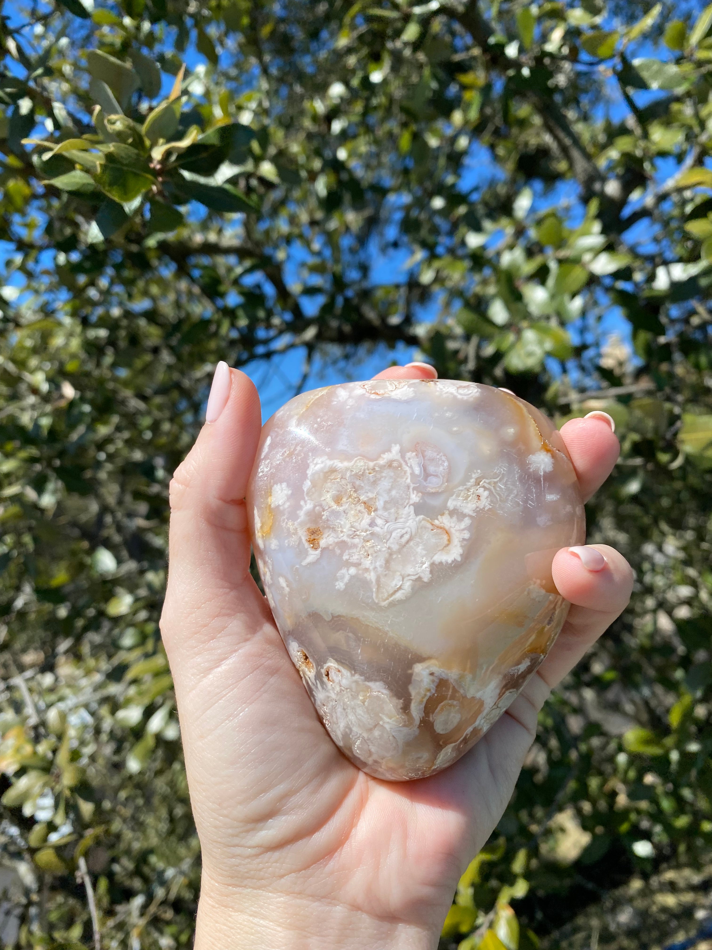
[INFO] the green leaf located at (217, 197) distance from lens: 0.474 meters
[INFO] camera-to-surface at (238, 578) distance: 0.442 meters
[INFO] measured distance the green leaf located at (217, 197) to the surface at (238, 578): 0.211 meters
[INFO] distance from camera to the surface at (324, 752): 0.426 meters
